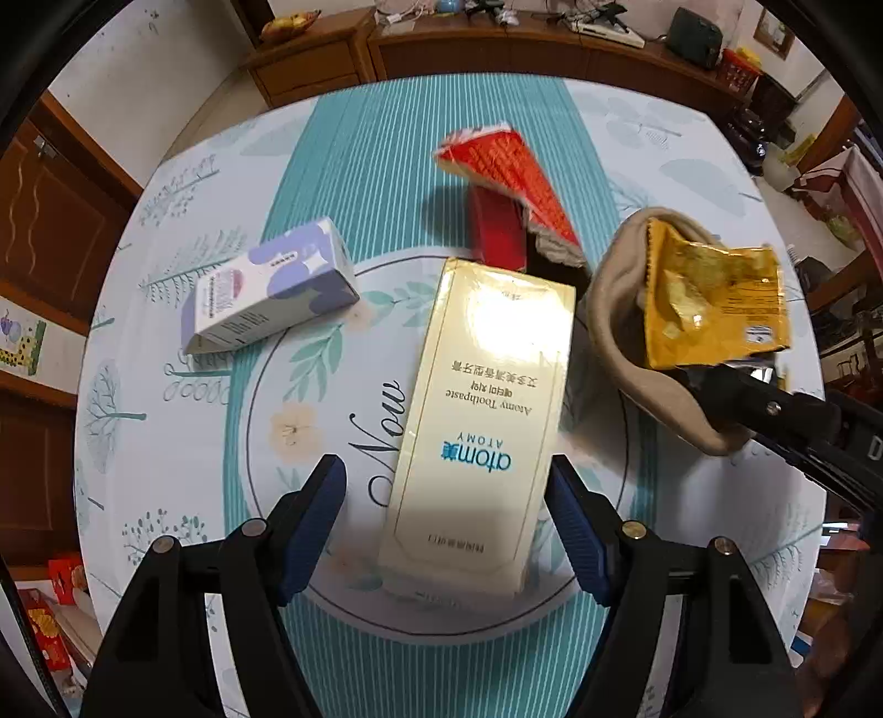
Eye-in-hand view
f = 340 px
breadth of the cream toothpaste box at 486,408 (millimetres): 49
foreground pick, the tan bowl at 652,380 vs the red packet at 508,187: tan bowl
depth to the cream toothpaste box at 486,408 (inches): 4.2
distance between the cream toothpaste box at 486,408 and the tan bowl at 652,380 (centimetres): 6.0
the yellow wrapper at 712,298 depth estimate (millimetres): 100
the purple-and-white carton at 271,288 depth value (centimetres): 13.6
